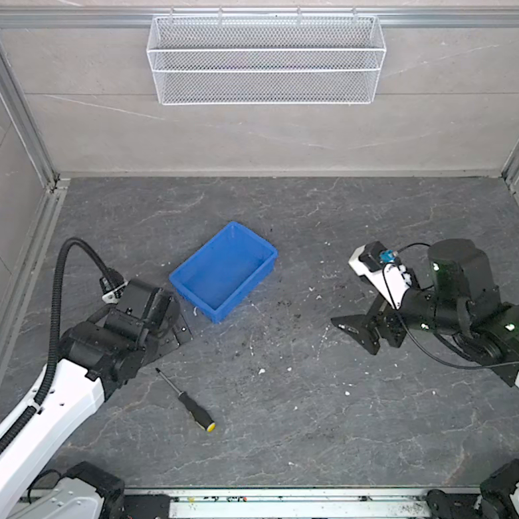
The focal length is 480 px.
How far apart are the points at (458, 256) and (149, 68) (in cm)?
62.7
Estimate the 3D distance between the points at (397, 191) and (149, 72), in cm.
66.3
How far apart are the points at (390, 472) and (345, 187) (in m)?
0.648
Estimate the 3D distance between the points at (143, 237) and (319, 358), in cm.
48.0
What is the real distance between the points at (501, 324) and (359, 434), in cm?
39.2
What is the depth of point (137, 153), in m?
1.229
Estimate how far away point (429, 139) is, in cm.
119.6
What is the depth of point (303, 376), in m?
0.903
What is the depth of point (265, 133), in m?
1.178
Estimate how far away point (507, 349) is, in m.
0.533
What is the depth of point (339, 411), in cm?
86.2
